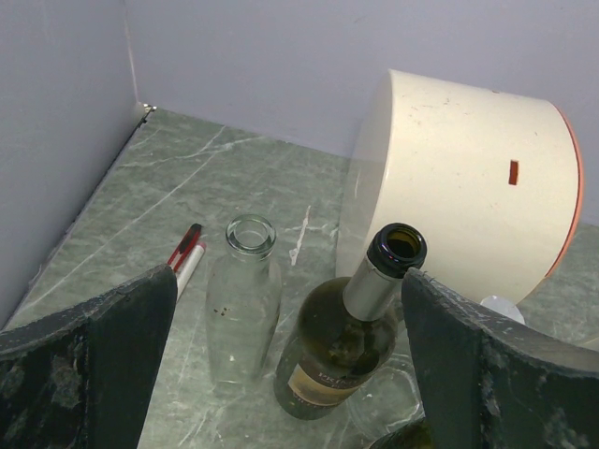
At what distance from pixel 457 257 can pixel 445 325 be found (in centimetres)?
27.0

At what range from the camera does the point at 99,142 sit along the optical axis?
0.572 metres

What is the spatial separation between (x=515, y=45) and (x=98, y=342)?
560mm

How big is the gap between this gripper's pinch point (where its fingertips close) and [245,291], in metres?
0.120

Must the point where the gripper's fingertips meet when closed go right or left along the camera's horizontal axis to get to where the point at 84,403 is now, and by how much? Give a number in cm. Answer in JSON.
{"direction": "left", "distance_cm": 4.2}

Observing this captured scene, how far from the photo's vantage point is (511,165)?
336 mm

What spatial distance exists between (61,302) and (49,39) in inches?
11.16

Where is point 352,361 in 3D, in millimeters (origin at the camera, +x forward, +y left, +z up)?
(274, -36, -93)

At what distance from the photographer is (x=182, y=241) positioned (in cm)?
51.1

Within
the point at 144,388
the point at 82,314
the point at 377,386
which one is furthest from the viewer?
the point at 377,386

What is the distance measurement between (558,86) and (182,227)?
0.520 metres

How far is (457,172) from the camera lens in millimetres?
332

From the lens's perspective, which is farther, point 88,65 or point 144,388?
point 88,65

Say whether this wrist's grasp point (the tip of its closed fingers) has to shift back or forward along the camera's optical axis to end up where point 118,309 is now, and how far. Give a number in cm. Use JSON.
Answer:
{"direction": "back", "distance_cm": 4.6}

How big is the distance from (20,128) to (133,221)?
0.536 ft

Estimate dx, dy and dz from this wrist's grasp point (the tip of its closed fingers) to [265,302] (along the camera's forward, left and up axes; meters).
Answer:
(0.131, 0.019, -0.036)

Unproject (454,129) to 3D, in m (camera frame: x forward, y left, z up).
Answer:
(0.343, -0.133, 0.081)

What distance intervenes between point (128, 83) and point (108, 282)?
1.064 ft

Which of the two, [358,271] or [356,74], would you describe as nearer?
[358,271]

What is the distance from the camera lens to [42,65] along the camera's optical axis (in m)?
0.424

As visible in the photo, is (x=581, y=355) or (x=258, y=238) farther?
(x=258, y=238)

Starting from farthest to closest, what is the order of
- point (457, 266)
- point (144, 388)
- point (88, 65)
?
point (88, 65), point (457, 266), point (144, 388)

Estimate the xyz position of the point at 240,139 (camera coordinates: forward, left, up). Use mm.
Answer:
(643, 94, 134)

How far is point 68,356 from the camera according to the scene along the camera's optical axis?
8.1cm

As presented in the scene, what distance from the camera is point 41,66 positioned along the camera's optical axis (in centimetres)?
42.5

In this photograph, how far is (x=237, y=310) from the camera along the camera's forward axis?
273 millimetres

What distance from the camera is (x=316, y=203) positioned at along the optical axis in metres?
0.593
